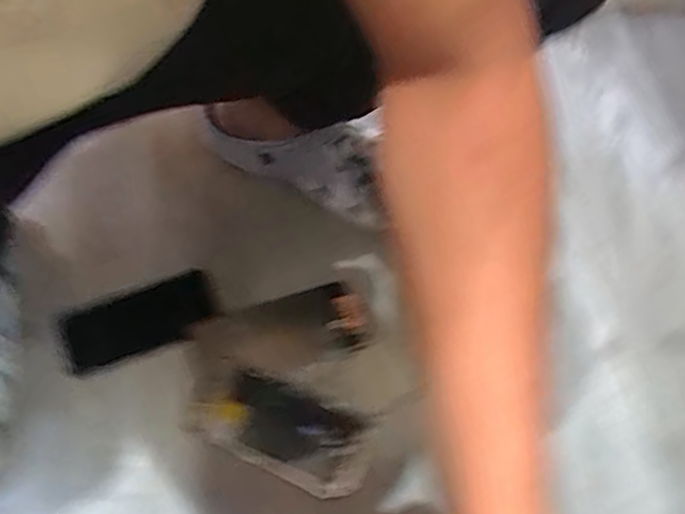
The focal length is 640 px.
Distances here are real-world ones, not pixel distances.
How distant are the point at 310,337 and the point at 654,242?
371 millimetres

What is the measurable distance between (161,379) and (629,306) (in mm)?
452

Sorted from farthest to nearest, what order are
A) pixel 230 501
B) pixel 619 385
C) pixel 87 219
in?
pixel 87 219 → pixel 619 385 → pixel 230 501

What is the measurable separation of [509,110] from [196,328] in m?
0.419

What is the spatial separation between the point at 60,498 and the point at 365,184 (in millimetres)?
397

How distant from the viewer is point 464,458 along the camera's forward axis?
0.951 ft

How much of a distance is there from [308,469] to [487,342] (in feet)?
1.063

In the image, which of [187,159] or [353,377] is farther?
[187,159]

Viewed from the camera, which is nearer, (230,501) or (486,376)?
(486,376)

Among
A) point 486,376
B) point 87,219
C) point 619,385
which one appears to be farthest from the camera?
point 87,219

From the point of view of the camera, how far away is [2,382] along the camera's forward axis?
55.4 centimetres

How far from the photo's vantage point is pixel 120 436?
0.566 metres

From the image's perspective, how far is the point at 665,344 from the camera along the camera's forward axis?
611 millimetres

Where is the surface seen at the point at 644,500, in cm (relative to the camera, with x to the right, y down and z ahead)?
(25.9, 20.9, 55.7)

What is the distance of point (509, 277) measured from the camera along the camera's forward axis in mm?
288

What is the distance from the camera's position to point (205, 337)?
0.611m

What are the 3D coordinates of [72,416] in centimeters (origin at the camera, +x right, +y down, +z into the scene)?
(-23.7, 14.0, 56.6)

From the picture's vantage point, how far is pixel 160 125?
0.718 meters

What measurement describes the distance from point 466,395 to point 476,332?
0.029m

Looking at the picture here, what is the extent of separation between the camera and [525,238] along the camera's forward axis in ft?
0.941

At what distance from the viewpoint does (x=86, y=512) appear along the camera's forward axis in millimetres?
529

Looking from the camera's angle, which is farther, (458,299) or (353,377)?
(353,377)

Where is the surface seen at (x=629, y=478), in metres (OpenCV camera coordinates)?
(0.252, 0.194, 0.566)
